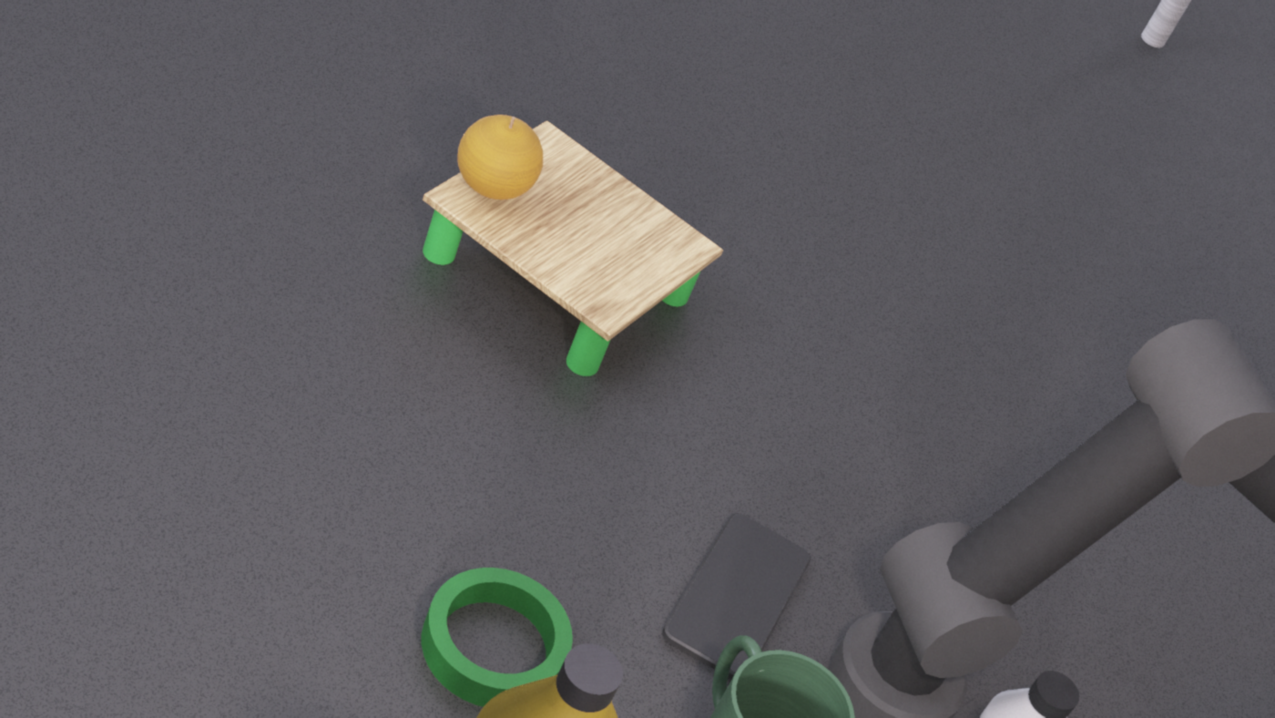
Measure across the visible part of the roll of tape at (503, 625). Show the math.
Physical size: about 10.4 cm
Endpoints: (425, 659), (559, 602)
Apparent size = sqrt((559 - 425)^2 + (659 - 602)^2) = 146 px
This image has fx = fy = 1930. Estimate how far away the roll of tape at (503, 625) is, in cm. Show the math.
Depth = focal length * physical size / apparent size = 1930 * 10.4 / 146 = 137.5 cm
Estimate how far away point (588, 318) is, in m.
1.500
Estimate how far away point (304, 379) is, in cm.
145.1
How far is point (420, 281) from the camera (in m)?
1.561
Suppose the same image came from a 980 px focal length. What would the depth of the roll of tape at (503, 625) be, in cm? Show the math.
Depth = focal length * physical size / apparent size = 980 * 10.4 / 146 = 69.8 cm
